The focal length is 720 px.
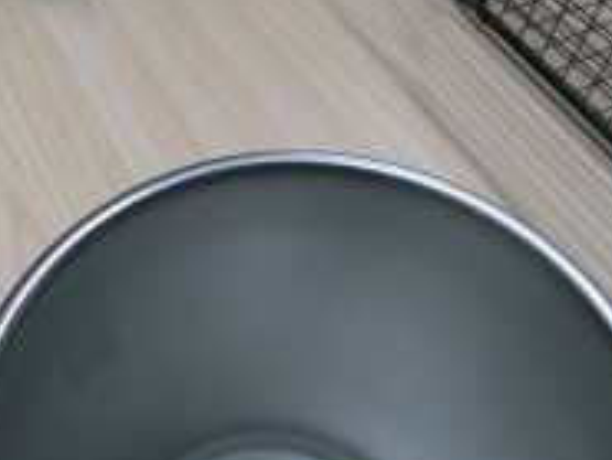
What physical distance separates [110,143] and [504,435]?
19.2 cm

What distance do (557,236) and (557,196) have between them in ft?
0.06

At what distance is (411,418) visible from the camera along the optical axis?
0.10m

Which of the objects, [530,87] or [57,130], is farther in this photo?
[530,87]

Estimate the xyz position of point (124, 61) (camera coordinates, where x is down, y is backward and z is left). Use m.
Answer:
(-0.066, -0.281, 0.072)

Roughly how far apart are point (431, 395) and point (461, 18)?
0.831ft

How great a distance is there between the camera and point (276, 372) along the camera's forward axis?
0.342 feet

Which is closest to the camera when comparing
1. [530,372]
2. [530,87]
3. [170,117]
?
[530,372]

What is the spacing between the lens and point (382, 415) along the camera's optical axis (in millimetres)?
104

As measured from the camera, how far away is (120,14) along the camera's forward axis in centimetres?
29.9

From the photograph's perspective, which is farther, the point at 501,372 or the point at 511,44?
the point at 511,44

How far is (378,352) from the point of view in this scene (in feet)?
0.34

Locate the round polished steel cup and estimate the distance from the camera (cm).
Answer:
(329,421), 10.8 cm

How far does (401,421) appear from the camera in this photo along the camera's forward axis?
103 mm

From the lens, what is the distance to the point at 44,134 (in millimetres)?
251

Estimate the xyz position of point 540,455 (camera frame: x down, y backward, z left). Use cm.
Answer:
(2.8, -9.1, -2.9)

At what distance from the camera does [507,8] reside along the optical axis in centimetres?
32.1

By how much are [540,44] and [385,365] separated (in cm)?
24.5
